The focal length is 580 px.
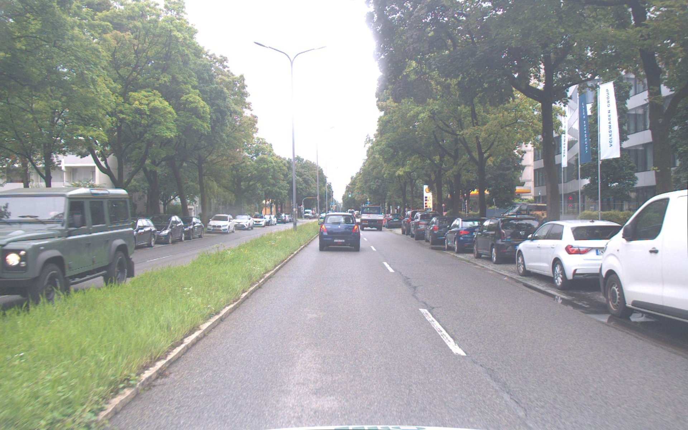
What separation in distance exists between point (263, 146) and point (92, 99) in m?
51.5

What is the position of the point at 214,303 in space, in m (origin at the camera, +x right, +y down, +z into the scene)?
(-1.91, 1.24, 8.20)

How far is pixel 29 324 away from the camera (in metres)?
5.80

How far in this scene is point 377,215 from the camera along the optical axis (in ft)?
169

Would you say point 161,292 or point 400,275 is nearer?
point 161,292

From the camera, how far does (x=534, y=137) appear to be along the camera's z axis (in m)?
29.6

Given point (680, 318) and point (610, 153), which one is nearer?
point (680, 318)

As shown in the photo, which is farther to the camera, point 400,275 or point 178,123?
point 178,123

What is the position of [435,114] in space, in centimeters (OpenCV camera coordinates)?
(461, -497, 3092)

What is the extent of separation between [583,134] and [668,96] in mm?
32683

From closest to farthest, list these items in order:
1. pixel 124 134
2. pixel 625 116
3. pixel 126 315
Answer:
pixel 126 315
pixel 124 134
pixel 625 116

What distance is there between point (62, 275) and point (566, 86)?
1817 centimetres

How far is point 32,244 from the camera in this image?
359 inches

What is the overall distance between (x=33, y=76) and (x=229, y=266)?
14060 mm

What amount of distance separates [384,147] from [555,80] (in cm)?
1518

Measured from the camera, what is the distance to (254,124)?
49913 millimetres

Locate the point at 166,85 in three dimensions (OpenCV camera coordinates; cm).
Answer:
(-1050, -687, 3317)

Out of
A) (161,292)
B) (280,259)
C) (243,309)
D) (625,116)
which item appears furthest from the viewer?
(625,116)

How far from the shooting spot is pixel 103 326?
579cm

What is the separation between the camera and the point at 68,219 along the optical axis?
10.4 m

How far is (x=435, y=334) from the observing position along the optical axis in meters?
7.51

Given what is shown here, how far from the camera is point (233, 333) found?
739 centimetres

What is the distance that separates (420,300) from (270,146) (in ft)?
219
